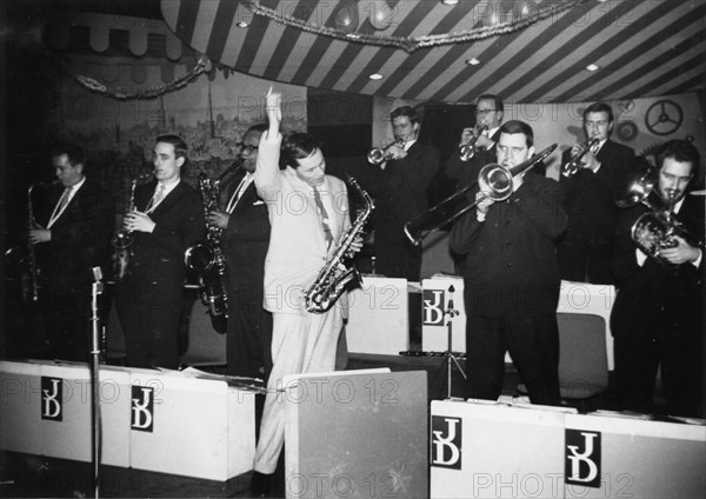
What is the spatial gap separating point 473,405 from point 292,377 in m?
0.86

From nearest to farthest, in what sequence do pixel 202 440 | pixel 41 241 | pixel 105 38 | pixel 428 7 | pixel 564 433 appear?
1. pixel 564 433
2. pixel 202 440
3. pixel 41 241
4. pixel 428 7
5. pixel 105 38

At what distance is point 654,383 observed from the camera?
3590mm

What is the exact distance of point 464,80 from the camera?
7.80 meters

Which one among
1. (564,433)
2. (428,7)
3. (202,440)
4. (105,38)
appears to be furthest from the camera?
(105,38)

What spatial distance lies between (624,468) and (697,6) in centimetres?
501

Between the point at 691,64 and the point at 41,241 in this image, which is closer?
the point at 41,241

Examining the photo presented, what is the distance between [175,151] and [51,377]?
1736mm

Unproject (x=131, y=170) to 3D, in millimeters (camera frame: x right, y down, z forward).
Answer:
(-2956, -1059, 8117)

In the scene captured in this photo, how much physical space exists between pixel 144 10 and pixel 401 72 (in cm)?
310

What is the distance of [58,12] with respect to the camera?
6840 mm

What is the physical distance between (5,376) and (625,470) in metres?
3.41

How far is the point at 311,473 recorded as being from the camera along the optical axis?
2850 millimetres

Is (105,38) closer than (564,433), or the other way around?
(564,433)

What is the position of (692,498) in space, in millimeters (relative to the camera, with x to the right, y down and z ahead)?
(1398, 1025, 2508)

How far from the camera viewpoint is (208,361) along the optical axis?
426cm

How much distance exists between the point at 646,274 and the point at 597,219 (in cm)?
162

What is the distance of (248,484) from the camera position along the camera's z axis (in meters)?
3.35

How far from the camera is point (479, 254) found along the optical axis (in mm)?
3609

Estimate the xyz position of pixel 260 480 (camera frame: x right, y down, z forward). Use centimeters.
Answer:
(-50, 125, 329)

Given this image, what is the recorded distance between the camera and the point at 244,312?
404cm

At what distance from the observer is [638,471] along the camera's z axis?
258 centimetres

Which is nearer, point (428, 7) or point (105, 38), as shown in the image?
point (428, 7)
